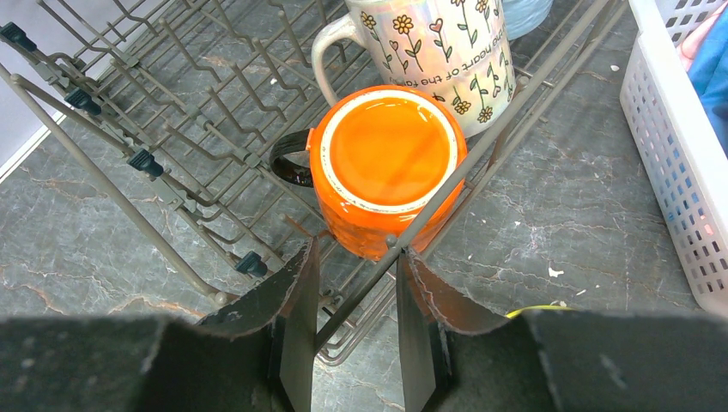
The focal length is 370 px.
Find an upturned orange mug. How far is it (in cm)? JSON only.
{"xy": [391, 162], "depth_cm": 19.4}
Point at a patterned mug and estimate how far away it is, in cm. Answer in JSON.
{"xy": [429, 44], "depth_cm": 21.4}
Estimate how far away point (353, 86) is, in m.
0.364
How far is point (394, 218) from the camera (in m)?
0.182
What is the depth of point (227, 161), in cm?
35.4
